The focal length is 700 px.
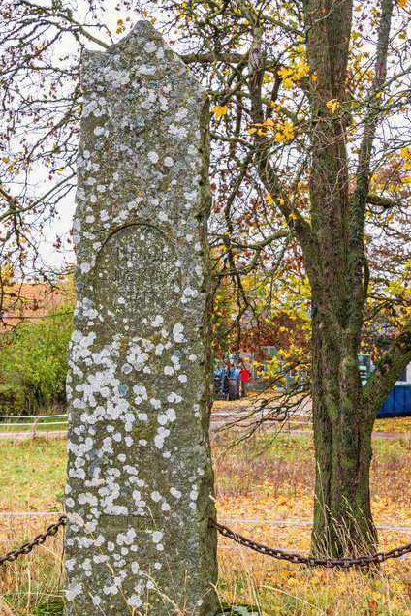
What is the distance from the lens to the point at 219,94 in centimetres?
687

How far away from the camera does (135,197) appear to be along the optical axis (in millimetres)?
4007

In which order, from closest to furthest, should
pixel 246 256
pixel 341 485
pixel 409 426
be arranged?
1. pixel 341 485
2. pixel 246 256
3. pixel 409 426

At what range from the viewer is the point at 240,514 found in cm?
1185

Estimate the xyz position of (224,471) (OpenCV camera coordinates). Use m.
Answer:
(0.45, 3.86, 16.39)

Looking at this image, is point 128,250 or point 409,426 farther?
point 409,426

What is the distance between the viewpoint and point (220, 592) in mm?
3946

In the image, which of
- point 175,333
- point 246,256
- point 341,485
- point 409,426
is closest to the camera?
point 175,333

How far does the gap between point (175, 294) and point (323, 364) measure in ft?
10.7

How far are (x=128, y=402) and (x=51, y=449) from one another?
1844cm

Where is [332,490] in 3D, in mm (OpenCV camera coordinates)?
(1218, 1744, 6619)

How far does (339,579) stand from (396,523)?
616cm

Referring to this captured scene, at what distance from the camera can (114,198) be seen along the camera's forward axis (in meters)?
4.02

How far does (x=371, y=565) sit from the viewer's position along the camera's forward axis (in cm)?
585

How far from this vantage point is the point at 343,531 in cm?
636

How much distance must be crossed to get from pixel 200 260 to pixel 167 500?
1.33 m

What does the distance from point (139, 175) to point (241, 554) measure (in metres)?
2.41

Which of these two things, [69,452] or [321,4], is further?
[321,4]

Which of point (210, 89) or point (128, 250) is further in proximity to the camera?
point (210, 89)

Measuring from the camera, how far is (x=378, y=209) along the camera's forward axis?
1073cm

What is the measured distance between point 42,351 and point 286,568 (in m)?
20.0

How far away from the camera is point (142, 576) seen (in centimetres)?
370

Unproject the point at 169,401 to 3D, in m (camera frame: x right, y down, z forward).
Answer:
(-0.20, 0.52, 3.85)
